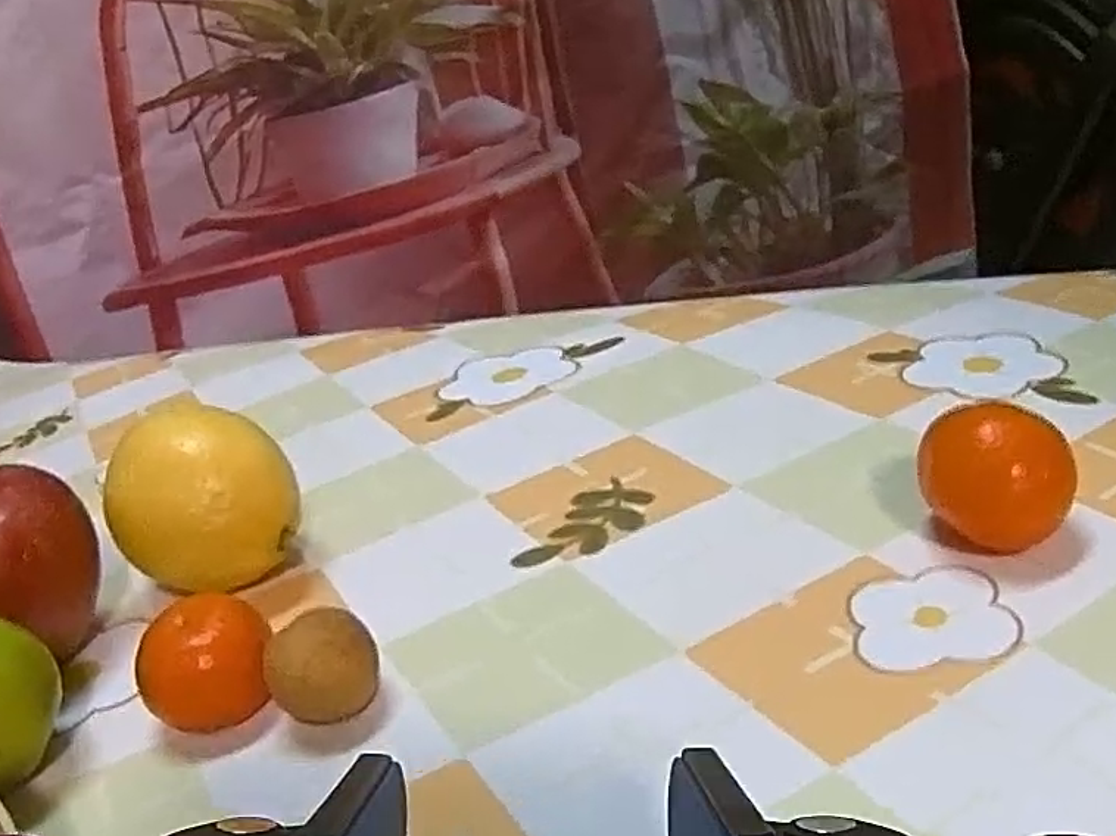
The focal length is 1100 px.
A card covers exactly one half of the image, right or left. Which half must it be if the mandarin seen at <206, 661> is showing?
right
Would the mandarin seen at <206, 661> sit on the right once the photo is rotated through 180 degrees?
yes
